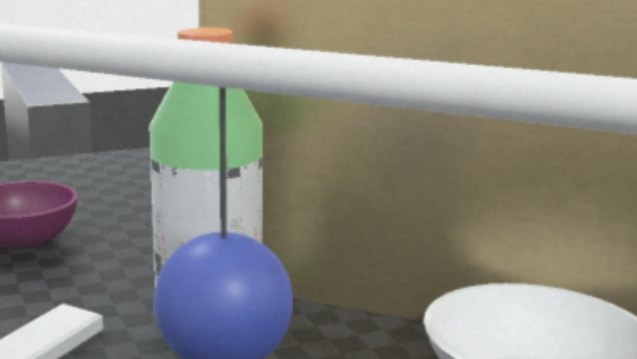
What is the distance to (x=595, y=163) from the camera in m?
0.478

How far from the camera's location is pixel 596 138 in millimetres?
474

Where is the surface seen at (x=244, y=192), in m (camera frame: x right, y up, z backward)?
(-0.041, -0.007, -0.483)

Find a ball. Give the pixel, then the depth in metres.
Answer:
(223, 301), 0.332 metres

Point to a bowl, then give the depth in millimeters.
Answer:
[542,348], 491 millimeters

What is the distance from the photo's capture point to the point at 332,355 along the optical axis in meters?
0.489

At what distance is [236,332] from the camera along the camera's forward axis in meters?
0.334

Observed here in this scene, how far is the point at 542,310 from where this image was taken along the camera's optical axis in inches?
19.66

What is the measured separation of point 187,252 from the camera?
34.5 cm

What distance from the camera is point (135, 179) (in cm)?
78.1

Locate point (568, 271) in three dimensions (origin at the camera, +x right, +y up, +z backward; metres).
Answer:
(0.135, -0.050, -0.498)

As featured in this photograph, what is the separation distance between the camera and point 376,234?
52.8 centimetres
